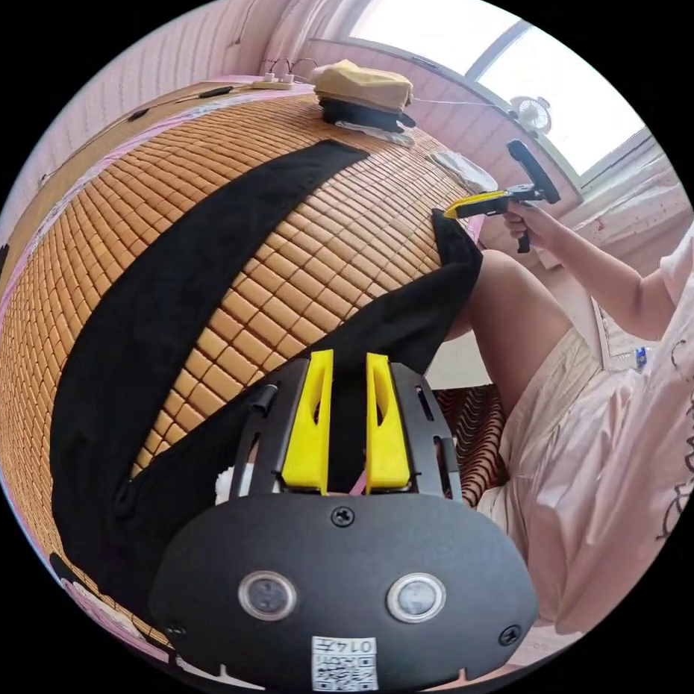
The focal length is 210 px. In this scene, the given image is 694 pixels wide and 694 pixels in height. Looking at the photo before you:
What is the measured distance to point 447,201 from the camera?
1.399ft

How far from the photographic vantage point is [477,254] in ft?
1.117

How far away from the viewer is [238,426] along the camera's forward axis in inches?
7.04

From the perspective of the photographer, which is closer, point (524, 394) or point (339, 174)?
point (524, 394)

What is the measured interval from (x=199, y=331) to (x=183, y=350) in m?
0.027

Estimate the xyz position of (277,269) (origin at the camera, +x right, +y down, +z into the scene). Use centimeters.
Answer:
(-8.8, -9.8, 24.6)

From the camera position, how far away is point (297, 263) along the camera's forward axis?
0.255 metres

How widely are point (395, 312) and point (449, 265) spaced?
5.74 inches

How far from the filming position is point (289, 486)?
0.059 meters

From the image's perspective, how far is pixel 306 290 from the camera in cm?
25.0

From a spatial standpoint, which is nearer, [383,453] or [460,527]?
[460,527]

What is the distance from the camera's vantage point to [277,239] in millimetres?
257

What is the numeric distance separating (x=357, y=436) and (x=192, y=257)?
297mm

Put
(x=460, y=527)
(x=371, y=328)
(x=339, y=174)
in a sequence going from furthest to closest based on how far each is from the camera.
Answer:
1. (x=339, y=174)
2. (x=371, y=328)
3. (x=460, y=527)

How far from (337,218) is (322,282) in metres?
0.125

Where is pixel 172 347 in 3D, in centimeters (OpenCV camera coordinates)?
(-18.6, -0.1, 17.9)

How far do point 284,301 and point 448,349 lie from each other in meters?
1.044

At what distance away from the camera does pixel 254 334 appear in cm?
21.8

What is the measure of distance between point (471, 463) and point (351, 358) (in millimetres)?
293

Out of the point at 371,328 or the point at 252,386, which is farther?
the point at 371,328

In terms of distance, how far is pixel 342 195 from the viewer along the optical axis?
1.030 ft

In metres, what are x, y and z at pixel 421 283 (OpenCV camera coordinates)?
(0.106, -0.089, 0.279)

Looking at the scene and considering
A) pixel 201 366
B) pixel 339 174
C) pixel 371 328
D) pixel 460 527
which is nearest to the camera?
pixel 460 527
